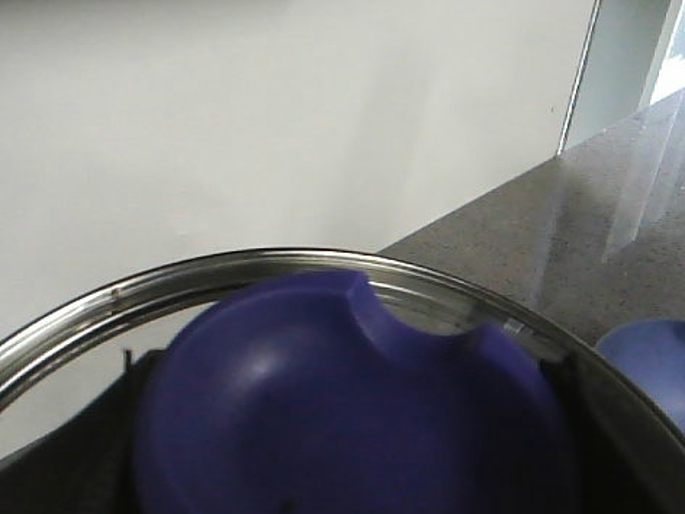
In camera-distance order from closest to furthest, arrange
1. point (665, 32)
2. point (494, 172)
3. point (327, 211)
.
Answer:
point (327, 211) → point (494, 172) → point (665, 32)

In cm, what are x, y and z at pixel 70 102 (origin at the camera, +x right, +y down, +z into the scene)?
(-13.3, -7.6, 35.0)

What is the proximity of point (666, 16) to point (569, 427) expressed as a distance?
1.674 metres

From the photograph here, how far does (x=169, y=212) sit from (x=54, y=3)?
0.141 metres

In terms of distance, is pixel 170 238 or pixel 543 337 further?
pixel 170 238

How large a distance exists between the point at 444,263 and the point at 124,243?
0.970 ft

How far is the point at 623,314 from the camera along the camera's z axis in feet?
1.917

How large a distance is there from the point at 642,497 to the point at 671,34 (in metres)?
1.725

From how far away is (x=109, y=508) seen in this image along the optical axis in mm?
81

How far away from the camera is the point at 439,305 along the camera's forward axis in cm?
20.0

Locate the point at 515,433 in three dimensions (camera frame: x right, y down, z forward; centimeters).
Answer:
(2.2, 2.2, 9.3)

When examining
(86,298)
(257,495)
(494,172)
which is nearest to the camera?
(257,495)

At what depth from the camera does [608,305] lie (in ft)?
1.941

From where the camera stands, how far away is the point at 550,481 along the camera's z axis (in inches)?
3.56

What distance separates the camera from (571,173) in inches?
30.42

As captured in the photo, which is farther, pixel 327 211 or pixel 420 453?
pixel 327 211

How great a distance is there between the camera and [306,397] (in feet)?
0.324

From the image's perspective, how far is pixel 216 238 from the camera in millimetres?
470

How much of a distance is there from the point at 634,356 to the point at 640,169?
390mm

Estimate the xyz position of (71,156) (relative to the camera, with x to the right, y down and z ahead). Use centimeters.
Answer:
(-13.7, -5.1, 36.5)

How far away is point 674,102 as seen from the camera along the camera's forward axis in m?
0.959

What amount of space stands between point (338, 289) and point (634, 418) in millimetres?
42
